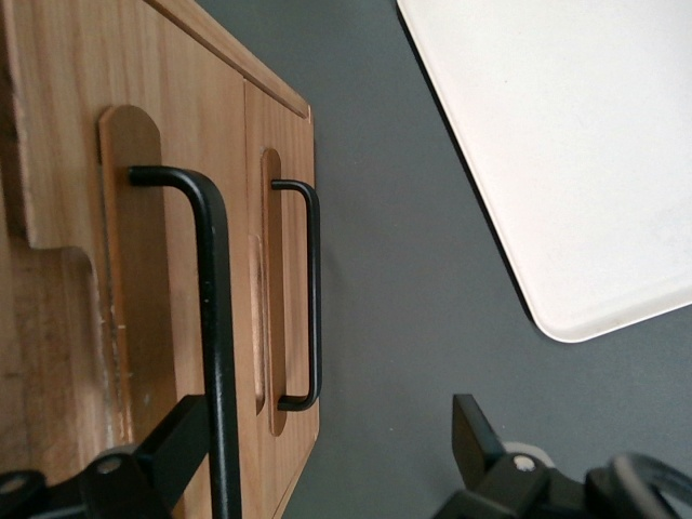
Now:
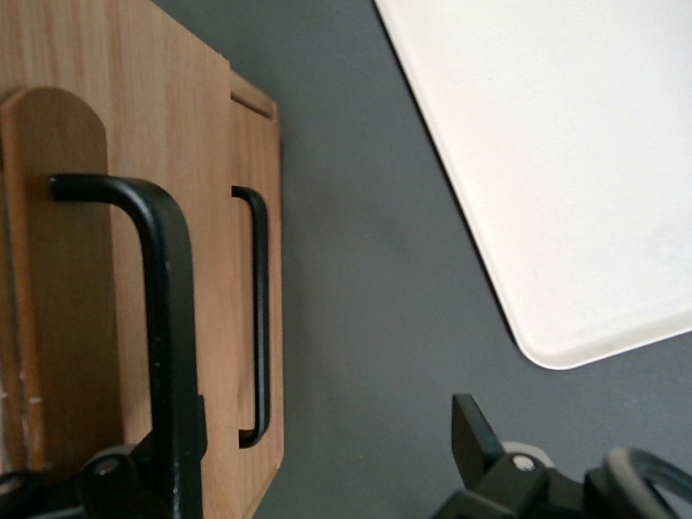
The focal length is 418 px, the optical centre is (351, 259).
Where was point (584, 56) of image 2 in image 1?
[590, 60]
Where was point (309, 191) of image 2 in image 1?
[342, 186]
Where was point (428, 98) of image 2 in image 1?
[450, 100]
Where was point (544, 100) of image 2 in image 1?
[554, 99]
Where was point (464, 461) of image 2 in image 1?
on the gripper
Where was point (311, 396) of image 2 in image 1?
[345, 374]
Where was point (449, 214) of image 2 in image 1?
[470, 204]
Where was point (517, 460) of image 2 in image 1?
on the gripper
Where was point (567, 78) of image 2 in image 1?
[575, 80]
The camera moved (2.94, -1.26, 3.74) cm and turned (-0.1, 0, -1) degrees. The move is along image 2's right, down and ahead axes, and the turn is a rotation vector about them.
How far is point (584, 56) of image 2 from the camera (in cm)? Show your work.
Match in image 1: (590, 60)
Lens distortion: small
Corrected for the turn = (590, 60) rotated by (0.1, 0, 1) degrees = (594, 63)
Disparity in x = 594 - 584 = 10 px
Pixels from centre = 594 - 351 = 243 px
Depth = (focal length * move right - pixels from centre * move ahead) / disparity = (418 * 2.94 - 243 * 3.74) / 10 = (1228.92 - 908.82) / 10 = 320.1 / 10 = 32.0 cm
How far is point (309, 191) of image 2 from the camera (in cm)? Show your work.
Match in image 1: (342, 186)
Lens distortion: small
Corrected for the turn = (342, 186) rotated by (0.1, 0, 1) degrees = (343, 185)
Disparity in x = 343 - 309 = 34 px
Pixels from centre = 343 - 351 = -8 px
Depth = (focal length * move right - pixels from centre * move ahead) / disparity = (418 * 2.94 - (-8) * 3.74) / 34 = (1228.92 - (-29.92)) / 34 = 1258.84 / 34 = 37.0 cm
